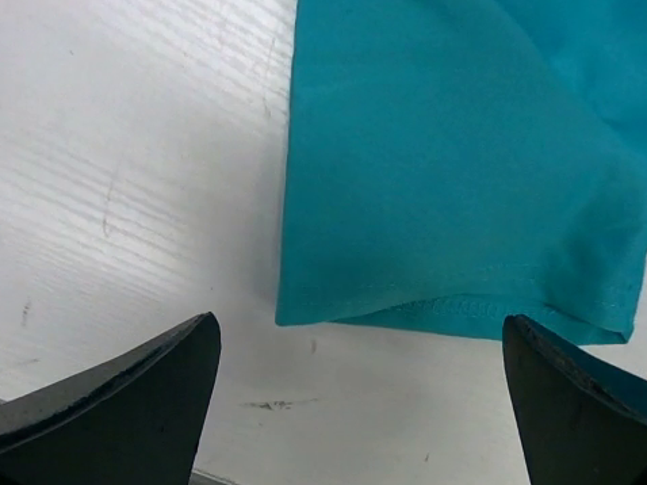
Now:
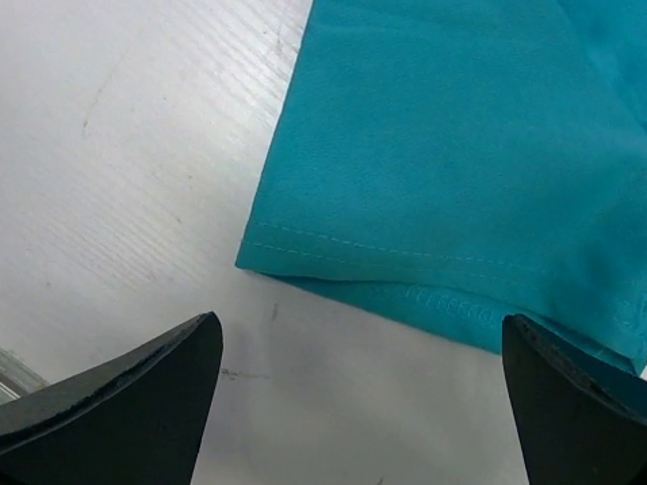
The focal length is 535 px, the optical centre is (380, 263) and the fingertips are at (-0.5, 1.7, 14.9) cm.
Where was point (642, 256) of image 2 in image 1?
[620, 245]
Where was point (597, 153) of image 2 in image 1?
[570, 157]
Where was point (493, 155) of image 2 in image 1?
[480, 174]
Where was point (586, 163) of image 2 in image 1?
[562, 167]
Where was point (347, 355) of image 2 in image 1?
[380, 367]
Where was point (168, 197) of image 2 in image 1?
[197, 270]
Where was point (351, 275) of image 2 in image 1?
[375, 306]
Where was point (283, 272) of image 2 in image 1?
[320, 321]
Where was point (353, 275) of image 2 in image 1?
[377, 306]
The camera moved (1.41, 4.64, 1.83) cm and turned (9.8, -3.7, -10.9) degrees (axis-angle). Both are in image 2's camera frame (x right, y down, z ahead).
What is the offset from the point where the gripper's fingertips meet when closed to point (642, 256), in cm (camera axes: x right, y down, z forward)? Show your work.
In image 1: (620, 245)
Lens distortion: small
Without the rotation = (620, 245) rotated by (-9.8, 3.7, 10.9) degrees = (657, 389)
Shift in y = 389 - 256 = 133 px
Pixels from centre = 389 - 263 = 126 px
Depth = (focal length * move down - pixels from centre * move ahead) / shift = (535 * 4.64 - 126 * 1.83) / 133 = (2482.4 - 230.58) / 133 = 2251.82 / 133 = 16.9 cm
Right of the camera = (x - centre x) * depth / focal length = (642 - 380) * 16.9 / 535 = 8.3 cm
Down from the camera = (y - centre y) * depth / focal length = (256 - 263) * 16.9 / 535 = -0.2 cm
Offset = (right, down, depth) - fingertips = (8.3, -0.2, 16.9) - (-0.5, 1.7, 14.9) = (8.8, -1.9, 2.0) cm
Is that point where the fingertips would close? no
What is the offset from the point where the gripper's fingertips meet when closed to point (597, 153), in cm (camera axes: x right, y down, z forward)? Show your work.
In image 1: (570, 157)
Lens distortion: small
Without the rotation = (570, 157) rotated by (-9.8, 3.7, 10.9) degrees = (615, 289)
Shift in y = 289 - 153 = 136 px
Pixels from centre = 289 - 263 = 26 px
Depth = (focal length * move down - pixels from centre * move ahead) / shift = (535 * 4.64 - 26 * 1.83) / 136 = (2482.4 - 47.58) / 136 = 2434.82 / 136 = 17.9 cm
Right of the camera = (x - centre x) * depth / focal length = (597 - 380) * 17.9 / 535 = 7.3 cm
Down from the camera = (y - centre y) * depth / focal length = (153 - 263) * 17.9 / 535 = -3.7 cm
Offset = (right, down, depth) - fingertips = (7.3, -3.7, 17.9) - (-0.5, 1.7, 14.9) = (7.8, -5.4, 3.0) cm
Is that point where the fingertips would close? no
